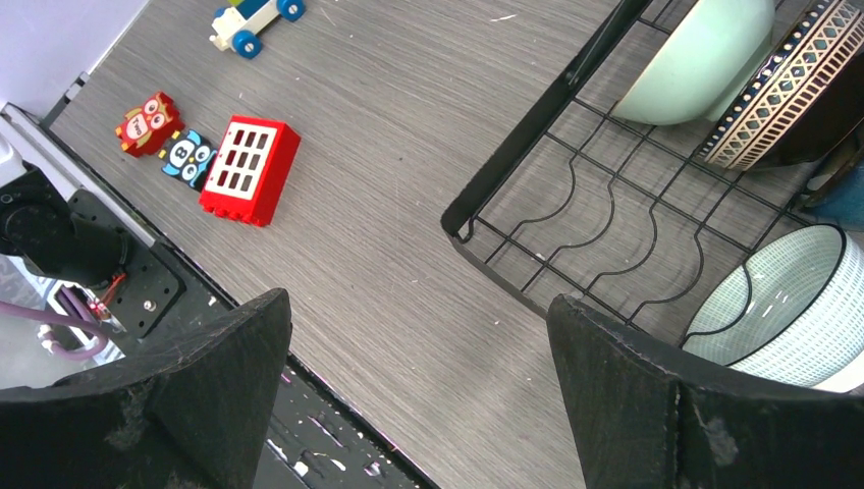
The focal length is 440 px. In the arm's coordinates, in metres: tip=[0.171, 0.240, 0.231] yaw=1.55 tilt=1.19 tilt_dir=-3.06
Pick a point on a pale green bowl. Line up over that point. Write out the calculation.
Pale green bowl: pixel (715, 50)
Spot straight below the gripper: (490, 353)
Offset right in the image ≈ 0.154 m
Offset up in the image ≈ 0.164 m
Image right, in the arm's axes = (cos(yaw), sin(yaw)) = (cos(1.55), sin(1.55)) = (0.021, 1.000)
Image up, in the arm's axes = (-sin(yaw), cos(yaw)) = (-1.000, 0.021)
Move = offset right * image right + offset up * image up = 0.154 * (0.021, 1.000) + 0.164 * (-1.000, 0.021) = (-0.161, 0.157) m
Goal = tip + move = (0.171, 0.240) + (-0.161, 0.157) = (0.010, 0.397) m
Distance to move = sqrt((-0.161)^2 + 0.157^2) = 0.225 m
Lined up to begin with (within 0.02 m)? 0.225 >= 0.02, so no
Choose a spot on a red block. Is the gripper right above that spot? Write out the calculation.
Red block: pixel (250, 167)
Spot straight below the gripper: (490, 353)
Offset right in the image ≈ -0.214 m
Offset up in the image ≈ 0.172 m
Image right, in the arm's axes = (cos(yaw), sin(yaw)) = (cos(1.55), sin(1.55)) = (0.021, 1.000)
Image up, in the arm's axes = (-sin(yaw), cos(yaw)) = (-1.000, 0.021)
Move = offset right * image right + offset up * image up = -0.214 * (0.021, 1.000) + 0.172 * (-1.000, 0.021) = (-0.176, -0.210) m
Goal = tip + move = (0.171, 0.240) + (-0.176, -0.210) = (-0.005, 0.030) m
Distance to move = sqrt((-0.176)^2 + (-0.210)^2) = 0.274 m
Lined up (within 0.02 m)? 0.274 >= 0.02, so no
